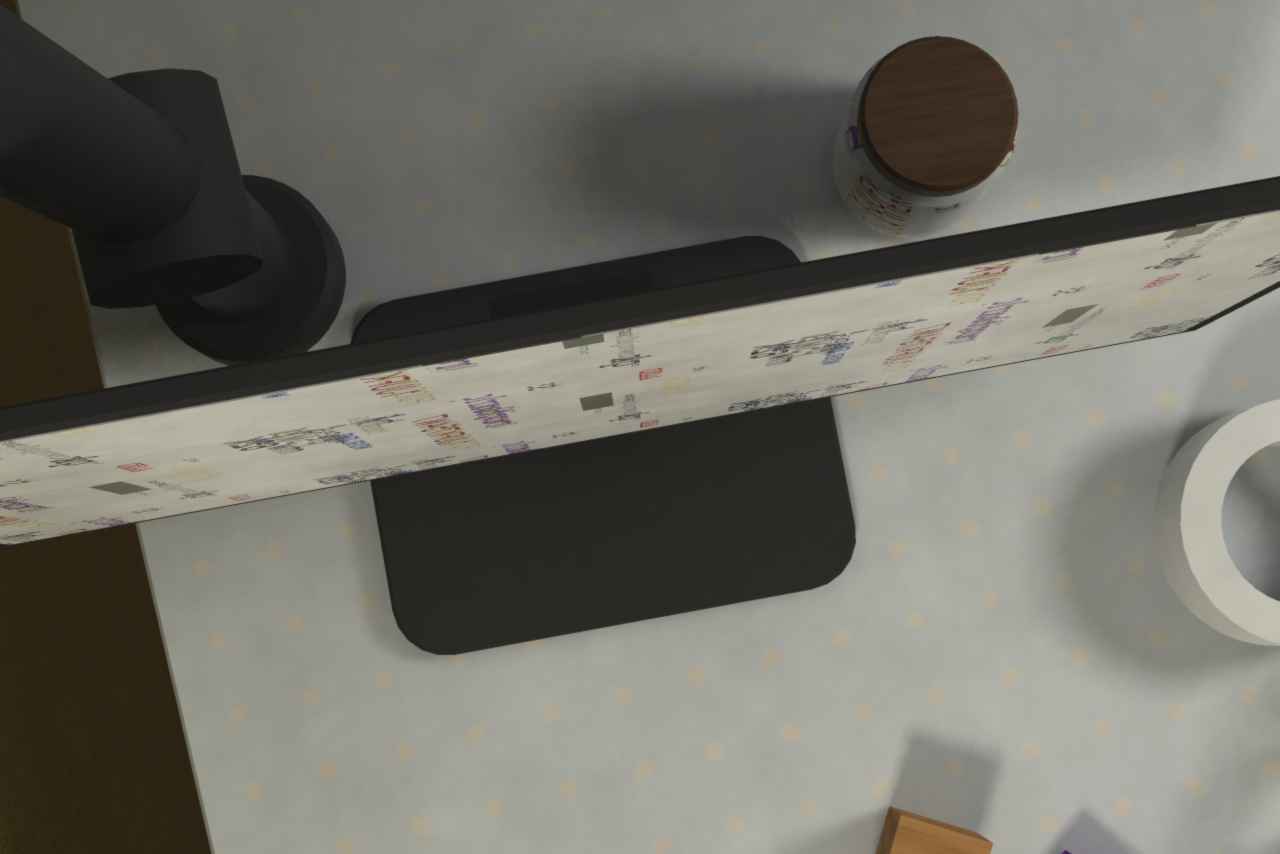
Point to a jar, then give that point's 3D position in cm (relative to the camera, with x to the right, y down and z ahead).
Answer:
[925, 137], at (12.3, -12.4, 85.2)

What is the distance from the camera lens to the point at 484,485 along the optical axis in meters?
0.929

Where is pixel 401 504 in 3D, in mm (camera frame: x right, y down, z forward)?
(-112, 36, 928)

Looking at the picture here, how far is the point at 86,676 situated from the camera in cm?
120.2

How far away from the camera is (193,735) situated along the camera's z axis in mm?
928

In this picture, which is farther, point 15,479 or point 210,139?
point 210,139

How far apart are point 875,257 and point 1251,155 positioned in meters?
0.481

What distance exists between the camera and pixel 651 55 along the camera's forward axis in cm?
95.8

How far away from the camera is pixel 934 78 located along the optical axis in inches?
33.63

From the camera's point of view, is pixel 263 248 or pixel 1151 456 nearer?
pixel 263 248

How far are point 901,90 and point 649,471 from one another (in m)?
0.212

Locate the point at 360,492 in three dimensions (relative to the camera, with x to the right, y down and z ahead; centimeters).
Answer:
(-13.2, 3.1, 93.8)

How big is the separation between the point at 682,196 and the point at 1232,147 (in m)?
0.265

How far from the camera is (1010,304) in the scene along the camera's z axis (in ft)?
2.127

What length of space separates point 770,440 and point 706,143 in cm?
14.8

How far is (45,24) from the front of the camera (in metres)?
0.960

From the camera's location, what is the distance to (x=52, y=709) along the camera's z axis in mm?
1119

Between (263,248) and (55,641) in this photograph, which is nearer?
(263,248)
